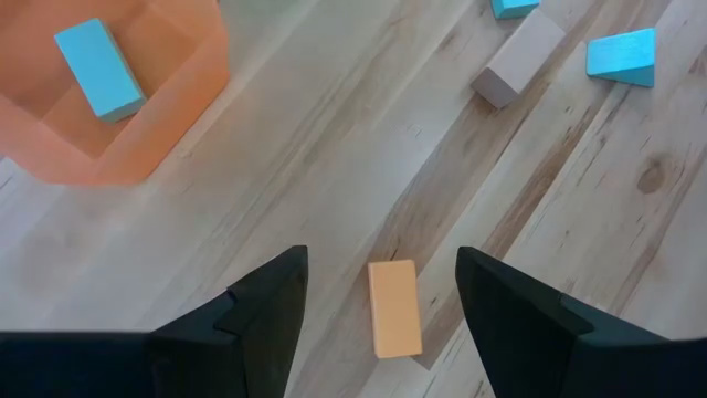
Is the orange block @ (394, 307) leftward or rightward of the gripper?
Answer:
right
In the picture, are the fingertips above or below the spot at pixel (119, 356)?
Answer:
above
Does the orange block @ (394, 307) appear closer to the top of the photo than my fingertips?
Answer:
no
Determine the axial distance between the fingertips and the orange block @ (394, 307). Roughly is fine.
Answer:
4 in
